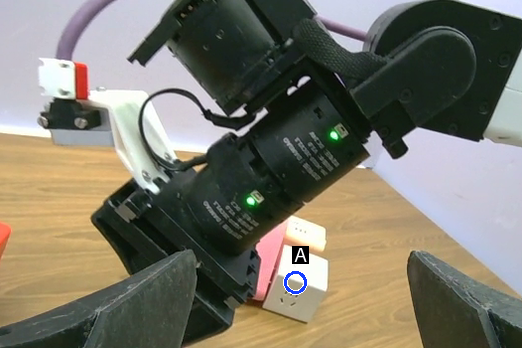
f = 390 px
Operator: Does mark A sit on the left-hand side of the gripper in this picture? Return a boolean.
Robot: True
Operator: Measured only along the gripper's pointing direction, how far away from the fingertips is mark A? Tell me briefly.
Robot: 13.4 centimeters from the fingertips.
